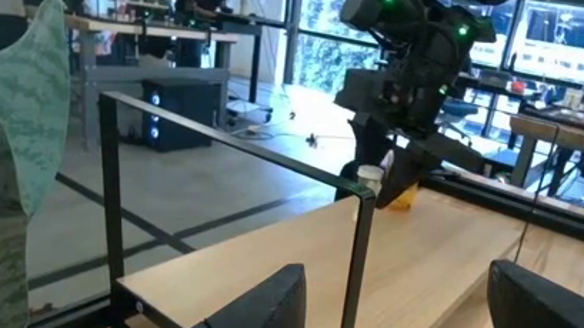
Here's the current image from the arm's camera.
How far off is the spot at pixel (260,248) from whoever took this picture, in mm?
Approximately 422 mm
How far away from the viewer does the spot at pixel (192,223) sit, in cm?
Approximately 247.9 cm
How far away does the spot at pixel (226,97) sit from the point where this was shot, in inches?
Approximately 133.3 in
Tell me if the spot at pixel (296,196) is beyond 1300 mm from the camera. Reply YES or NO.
YES
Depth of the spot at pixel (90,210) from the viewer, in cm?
Approximately 257.7 cm
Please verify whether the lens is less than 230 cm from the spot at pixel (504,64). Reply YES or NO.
NO
